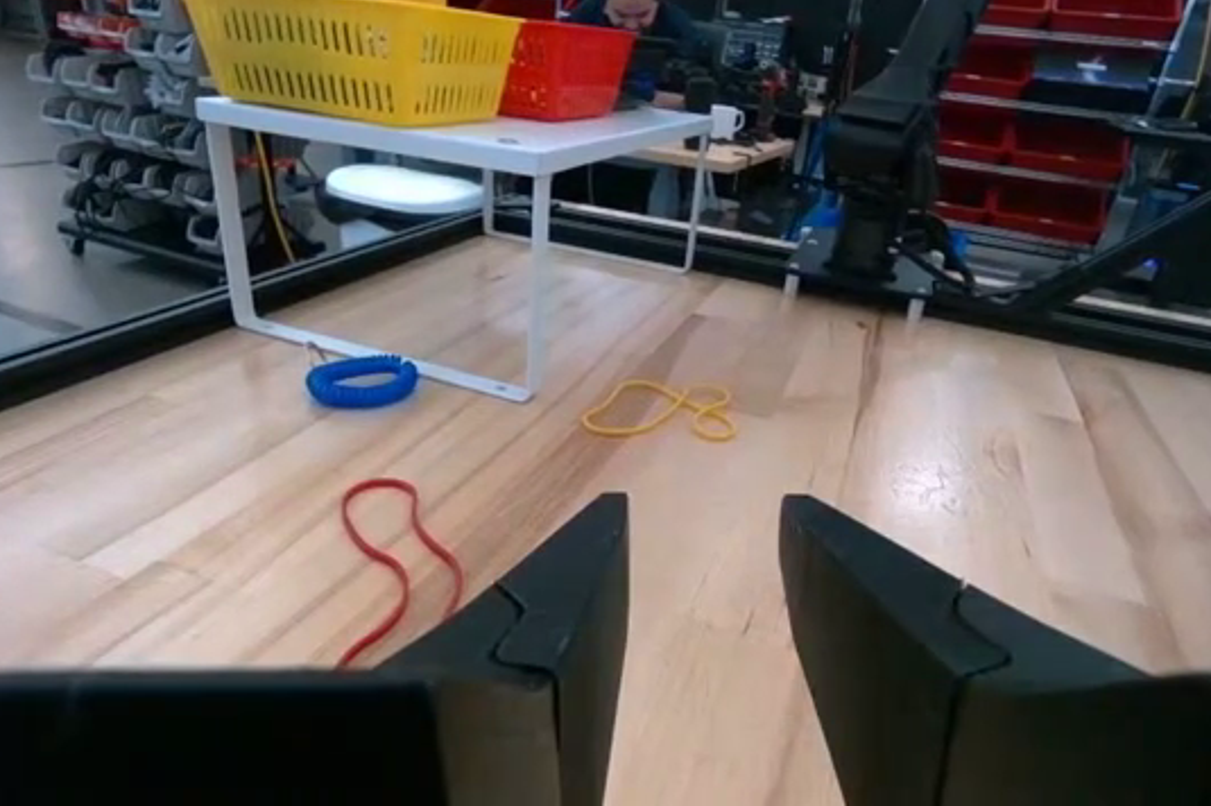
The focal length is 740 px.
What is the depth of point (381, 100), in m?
0.364
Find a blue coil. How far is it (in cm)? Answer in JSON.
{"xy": [347, 397], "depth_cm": 38.6}
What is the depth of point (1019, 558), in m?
0.327
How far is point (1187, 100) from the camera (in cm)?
327.6
